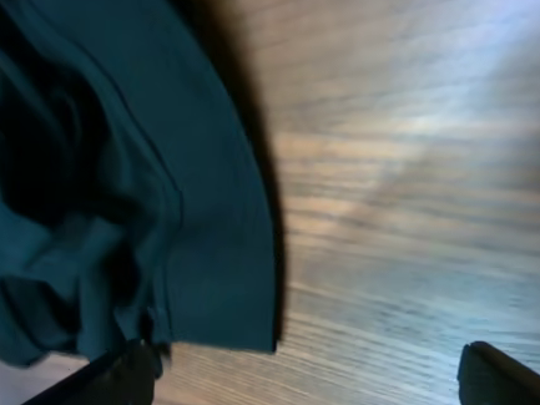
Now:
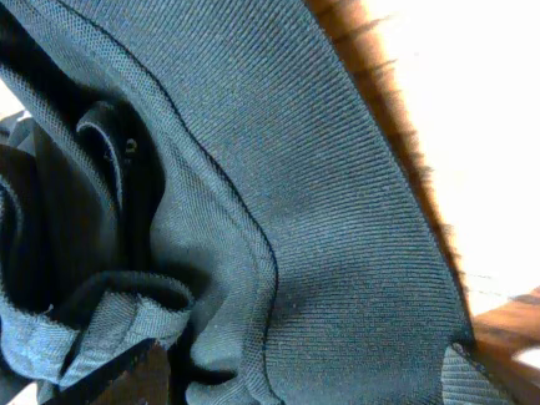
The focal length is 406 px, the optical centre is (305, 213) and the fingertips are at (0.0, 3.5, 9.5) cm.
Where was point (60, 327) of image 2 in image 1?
[44, 229]
